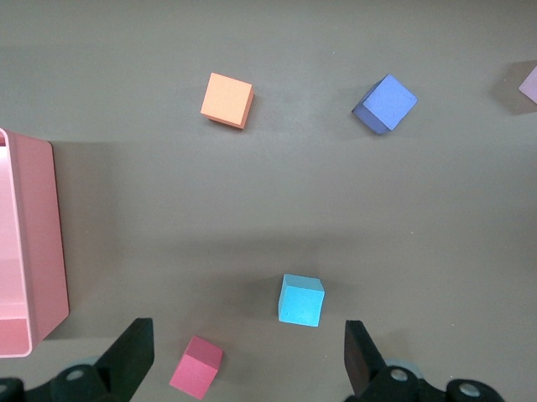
1. With the top block at (388, 100) as the goal, is the required motion of the orange cube at (228, 95) to the left or to the right in the image?
Right
2. After the gripper moves 8.7 inches in its pointing direction, are the fingertips short of the point level with the orange cube at (228, 95)?
Yep
